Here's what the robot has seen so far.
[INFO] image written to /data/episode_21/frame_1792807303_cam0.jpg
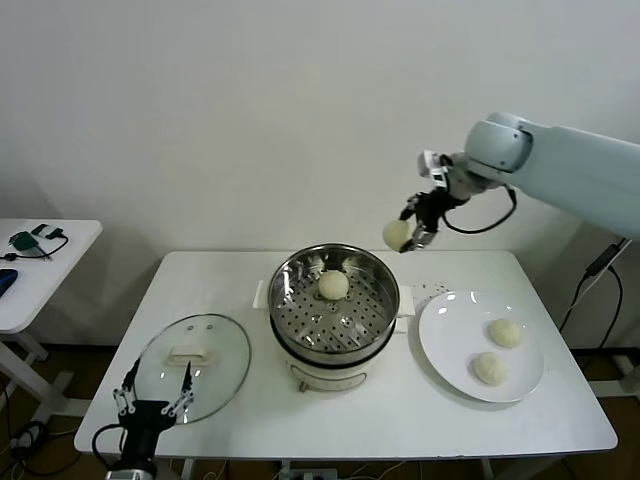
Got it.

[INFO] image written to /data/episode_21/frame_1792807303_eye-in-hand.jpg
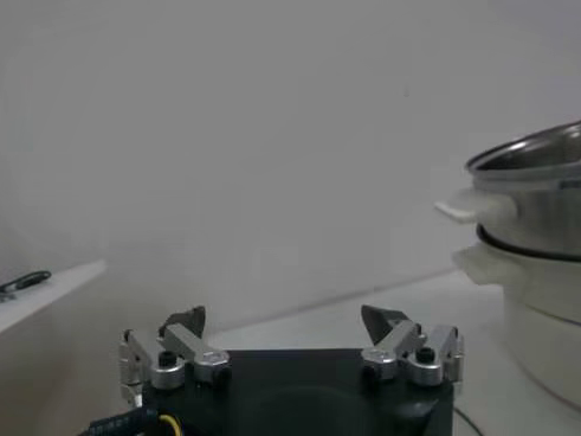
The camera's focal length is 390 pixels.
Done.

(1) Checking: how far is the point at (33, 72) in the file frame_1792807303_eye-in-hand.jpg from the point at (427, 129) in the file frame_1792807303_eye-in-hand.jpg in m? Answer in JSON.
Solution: {"value_m": 0.711}
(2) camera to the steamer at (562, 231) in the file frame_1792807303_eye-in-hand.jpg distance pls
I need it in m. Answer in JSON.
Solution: {"value_m": 0.301}
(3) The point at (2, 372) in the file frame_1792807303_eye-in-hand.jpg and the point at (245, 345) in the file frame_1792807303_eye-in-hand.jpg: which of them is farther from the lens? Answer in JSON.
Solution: {"value": "point at (2, 372) in the file frame_1792807303_eye-in-hand.jpg"}
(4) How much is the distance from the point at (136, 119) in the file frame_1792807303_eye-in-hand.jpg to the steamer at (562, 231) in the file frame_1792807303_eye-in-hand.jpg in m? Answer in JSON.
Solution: {"value_m": 0.644}
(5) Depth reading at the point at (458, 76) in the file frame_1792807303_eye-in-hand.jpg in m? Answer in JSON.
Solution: {"value_m": 0.660}
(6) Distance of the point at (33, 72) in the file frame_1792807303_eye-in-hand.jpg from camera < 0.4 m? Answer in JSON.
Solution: {"value": false}
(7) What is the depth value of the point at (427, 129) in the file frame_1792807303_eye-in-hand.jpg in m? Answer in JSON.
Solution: {"value_m": 0.678}
